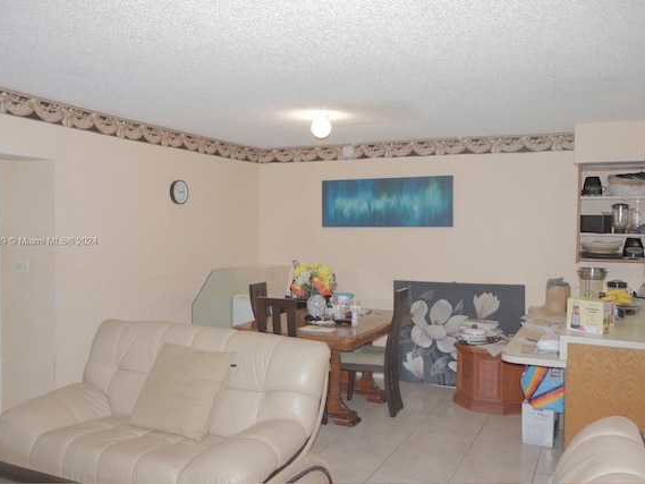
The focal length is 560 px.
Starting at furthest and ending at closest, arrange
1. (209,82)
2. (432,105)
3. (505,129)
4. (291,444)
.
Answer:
1. (505,129)
2. (432,105)
3. (209,82)
4. (291,444)

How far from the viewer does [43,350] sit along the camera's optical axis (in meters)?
4.12

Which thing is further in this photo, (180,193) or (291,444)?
(180,193)

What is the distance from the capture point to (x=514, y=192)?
17.3 feet

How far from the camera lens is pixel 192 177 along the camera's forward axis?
17.6 feet

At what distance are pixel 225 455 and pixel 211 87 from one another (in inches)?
90.2

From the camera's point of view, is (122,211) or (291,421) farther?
(122,211)

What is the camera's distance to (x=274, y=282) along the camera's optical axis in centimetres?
608

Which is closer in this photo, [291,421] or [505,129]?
[291,421]

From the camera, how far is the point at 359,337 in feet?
13.4

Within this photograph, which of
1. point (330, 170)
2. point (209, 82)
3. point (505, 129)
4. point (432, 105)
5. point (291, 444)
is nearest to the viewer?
point (291, 444)

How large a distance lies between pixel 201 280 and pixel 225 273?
0.83ft

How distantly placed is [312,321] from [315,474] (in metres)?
2.00

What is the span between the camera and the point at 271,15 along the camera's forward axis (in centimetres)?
241

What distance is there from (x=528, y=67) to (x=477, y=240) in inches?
99.4

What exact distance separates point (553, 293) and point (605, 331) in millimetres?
1286

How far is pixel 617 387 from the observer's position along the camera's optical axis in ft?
10.3

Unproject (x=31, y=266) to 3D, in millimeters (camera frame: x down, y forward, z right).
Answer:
(186, 4141, -2167)

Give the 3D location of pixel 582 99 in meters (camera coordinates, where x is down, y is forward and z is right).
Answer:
(-0.98, 3.85, 1.78)

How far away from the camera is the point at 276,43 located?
2759 millimetres

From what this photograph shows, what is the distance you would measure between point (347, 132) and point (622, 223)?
2506 mm

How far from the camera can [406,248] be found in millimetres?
5731

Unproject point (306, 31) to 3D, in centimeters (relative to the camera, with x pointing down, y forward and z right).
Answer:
(-98, 259, -7)
